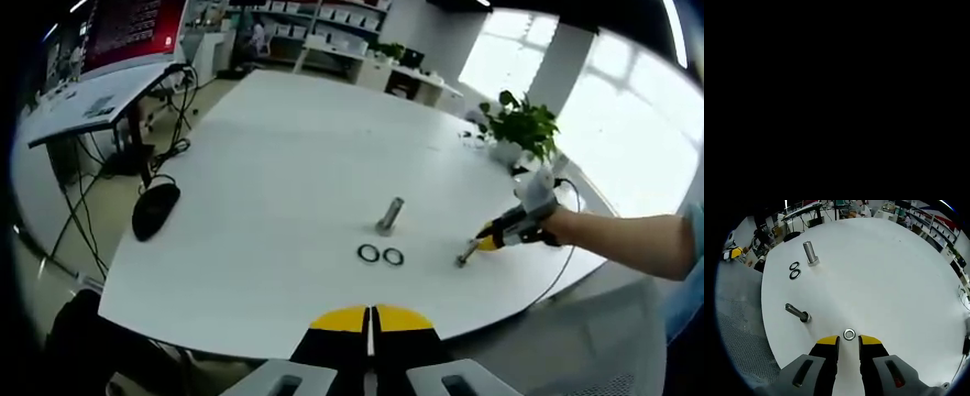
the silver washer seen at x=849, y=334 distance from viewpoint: 12.7 cm
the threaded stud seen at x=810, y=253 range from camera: 17.2 cm
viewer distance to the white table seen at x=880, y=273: 18.3 cm
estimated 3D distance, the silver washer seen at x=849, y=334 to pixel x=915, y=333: 13.1 cm
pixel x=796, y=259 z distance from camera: 22.8 cm
